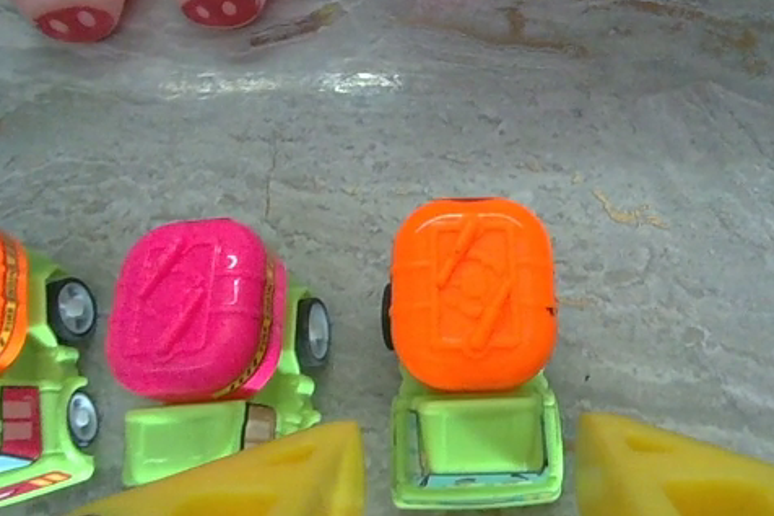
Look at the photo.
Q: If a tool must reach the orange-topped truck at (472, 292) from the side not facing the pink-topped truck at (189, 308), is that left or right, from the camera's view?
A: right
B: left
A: A
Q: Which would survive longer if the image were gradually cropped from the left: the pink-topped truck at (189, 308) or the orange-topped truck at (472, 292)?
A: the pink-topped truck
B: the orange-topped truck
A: B
